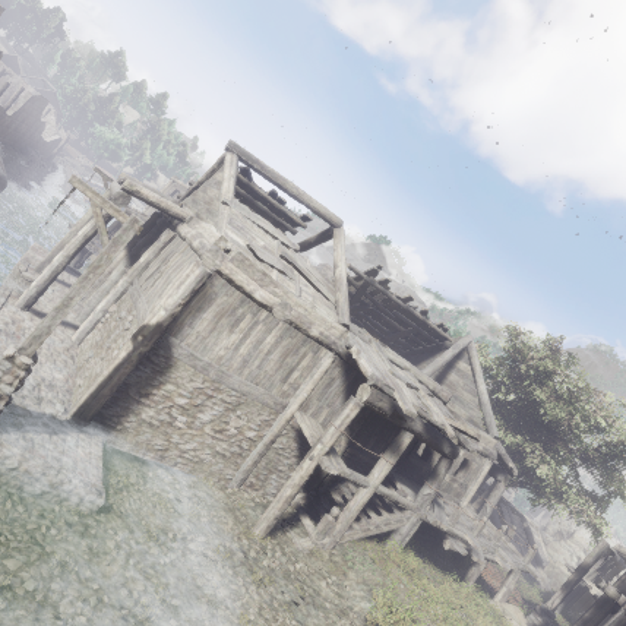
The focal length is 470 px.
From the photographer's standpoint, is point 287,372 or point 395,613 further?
point 287,372

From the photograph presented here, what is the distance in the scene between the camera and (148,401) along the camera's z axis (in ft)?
41.3

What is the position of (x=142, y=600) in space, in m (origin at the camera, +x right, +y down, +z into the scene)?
(-3.10, 5.22, 8.49)

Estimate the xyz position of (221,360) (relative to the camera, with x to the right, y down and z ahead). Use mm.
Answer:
(-2556, 1327, 13090)

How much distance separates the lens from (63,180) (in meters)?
68.5

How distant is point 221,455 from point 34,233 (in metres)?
25.8

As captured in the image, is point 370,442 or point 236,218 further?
point 370,442

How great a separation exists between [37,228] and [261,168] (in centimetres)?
2511

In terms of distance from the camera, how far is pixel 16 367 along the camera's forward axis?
30.5ft

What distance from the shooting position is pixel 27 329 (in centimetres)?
1416

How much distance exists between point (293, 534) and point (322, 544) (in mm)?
921

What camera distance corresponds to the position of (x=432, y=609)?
1224 centimetres

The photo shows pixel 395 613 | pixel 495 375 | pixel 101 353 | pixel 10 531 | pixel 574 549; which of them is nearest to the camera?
pixel 10 531

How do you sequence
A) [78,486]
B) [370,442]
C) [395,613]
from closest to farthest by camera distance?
[78,486], [395,613], [370,442]

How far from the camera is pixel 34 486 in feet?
30.8

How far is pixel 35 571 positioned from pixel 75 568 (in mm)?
688

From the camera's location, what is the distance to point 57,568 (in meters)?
8.05

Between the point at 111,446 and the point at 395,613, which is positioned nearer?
the point at 395,613

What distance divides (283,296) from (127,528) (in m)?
6.85

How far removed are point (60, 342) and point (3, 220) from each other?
62.2ft

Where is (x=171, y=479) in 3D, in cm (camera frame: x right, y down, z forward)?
(-396, 466, 1313)

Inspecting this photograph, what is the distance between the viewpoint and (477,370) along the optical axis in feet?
69.9

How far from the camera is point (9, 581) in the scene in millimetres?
7215
